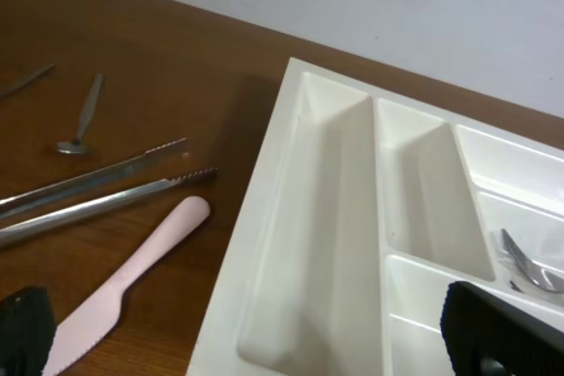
Suppose a pointer is wrongly resting on the fork @ 544,279 instead of the pink knife @ 85,328. To fix it, should it slide left or right in the picture?
Answer:
left
Imagine walking toward the camera from a point far beyond both objects along its line of sight. Which would you reach second, the pink knife @ 85,328 or the fork @ 544,279?
Answer:
the pink knife
In a horizontally flipped copy of this photo, is the pink knife @ 85,328 to the right or left of the fork @ 544,279?
Answer:
right
